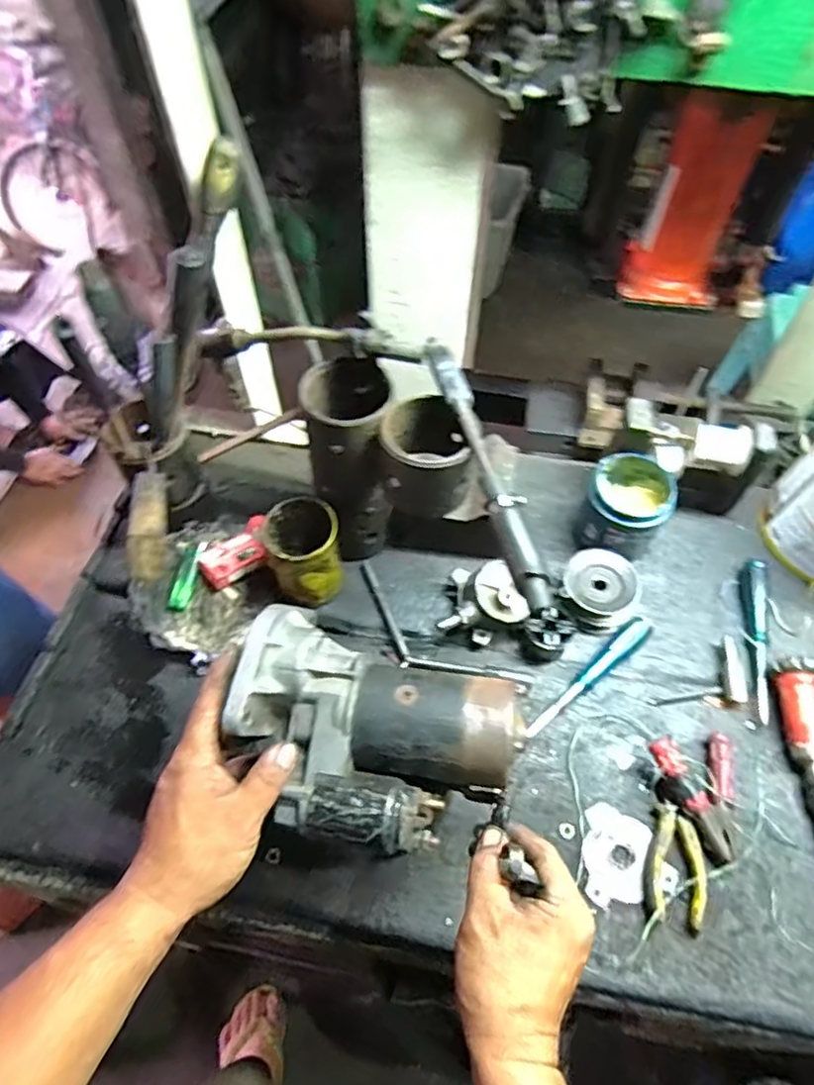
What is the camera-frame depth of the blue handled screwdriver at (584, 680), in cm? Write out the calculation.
Opposite edges: (525, 734), (649, 620)
Actual size across the line of sight: about 17.4 cm
Size in pixels = sqrt((649 - 525)^2 + (734 - 620)^2) = 168 px
Focal length: about 640 px
Depth = focal length * actual size / size in pixels = 640 * 17.4 / 168 = 66.3 cm
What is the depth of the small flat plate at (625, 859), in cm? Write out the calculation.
Opposite edges: (605, 802), (605, 910)
Actual size across the line of sight: about 9.9 cm
Size in pixels = 910 - 802 = 108 px
Depth = focal length * actual size / size in pixels = 640 * 9.9 / 108 = 58.7 cm
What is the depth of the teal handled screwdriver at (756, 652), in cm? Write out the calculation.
Opposite edges: (751, 559), (759, 723)
Actual size across the line of sight: about 17.4 cm
Size in pixels = sqrt((759 - 751)^2 + (723 - 559)^2) = 164 px
Depth = focal length * actual size / size in pixels = 640 * 17.4 / 164 = 67.9 cm
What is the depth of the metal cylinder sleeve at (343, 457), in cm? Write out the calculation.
Opposite edges: (344, 355), (343, 560)
Actual size across the line of sight: about 22.1 cm
Size in pixels = sqrt((344 - 343)^2 + (560 - 355)^2) = 205 px
Depth = focal length * actual size / size in pixels = 640 * 22.1 / 205 = 69.0 cm
